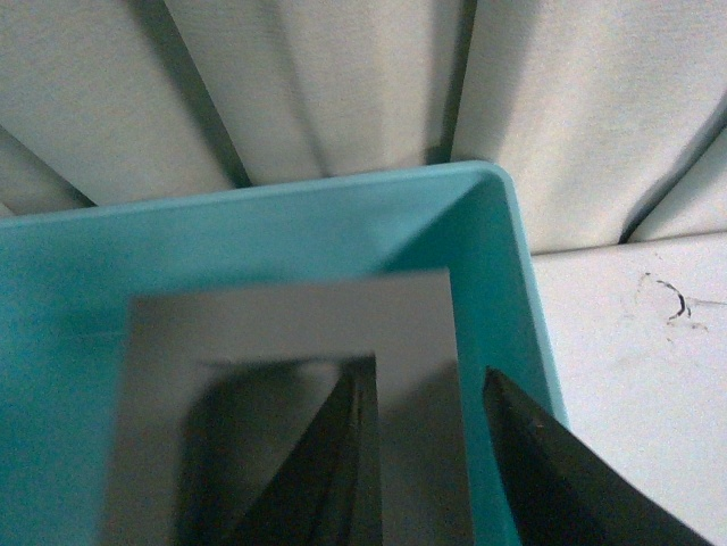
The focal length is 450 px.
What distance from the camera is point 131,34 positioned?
13.5 cm

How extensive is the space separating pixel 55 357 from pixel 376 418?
0.258 metres

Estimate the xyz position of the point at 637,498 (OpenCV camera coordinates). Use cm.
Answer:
(3.9, 3.1, 6.3)

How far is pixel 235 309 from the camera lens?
0.111 metres

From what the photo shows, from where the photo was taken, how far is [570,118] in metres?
0.169

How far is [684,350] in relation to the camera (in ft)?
0.741

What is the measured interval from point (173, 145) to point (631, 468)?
0.240 meters

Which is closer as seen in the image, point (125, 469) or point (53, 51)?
point (125, 469)

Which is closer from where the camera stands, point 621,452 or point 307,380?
point 307,380

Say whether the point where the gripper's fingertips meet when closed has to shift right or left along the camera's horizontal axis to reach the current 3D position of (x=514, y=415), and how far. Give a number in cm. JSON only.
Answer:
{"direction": "right", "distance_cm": 1.9}

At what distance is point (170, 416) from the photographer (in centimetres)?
10.4

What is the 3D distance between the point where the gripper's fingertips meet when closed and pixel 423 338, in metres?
0.011

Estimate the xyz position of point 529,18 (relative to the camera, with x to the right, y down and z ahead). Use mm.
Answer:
(47, -73, 127)

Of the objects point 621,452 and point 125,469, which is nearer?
point 125,469

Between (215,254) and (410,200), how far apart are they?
0.089 m

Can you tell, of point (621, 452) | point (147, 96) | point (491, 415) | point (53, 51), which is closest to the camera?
point (491, 415)

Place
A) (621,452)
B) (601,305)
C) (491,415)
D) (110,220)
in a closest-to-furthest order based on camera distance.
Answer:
(491,415), (110,220), (621,452), (601,305)

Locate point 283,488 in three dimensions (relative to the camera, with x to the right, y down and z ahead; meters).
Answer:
(-0.012, 0.031, 0.067)

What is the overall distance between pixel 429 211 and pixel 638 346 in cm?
14.0

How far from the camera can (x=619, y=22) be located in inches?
5.40

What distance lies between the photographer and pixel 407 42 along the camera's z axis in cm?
13.5

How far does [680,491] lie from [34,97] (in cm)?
28.9

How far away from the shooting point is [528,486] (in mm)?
77

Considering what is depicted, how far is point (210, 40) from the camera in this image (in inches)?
5.07

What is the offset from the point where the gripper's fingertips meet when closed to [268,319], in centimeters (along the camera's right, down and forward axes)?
(-3.1, -1.3, 0.9)

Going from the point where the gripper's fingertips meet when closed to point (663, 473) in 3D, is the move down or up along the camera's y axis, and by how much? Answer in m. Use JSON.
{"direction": "down", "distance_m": 0.065}
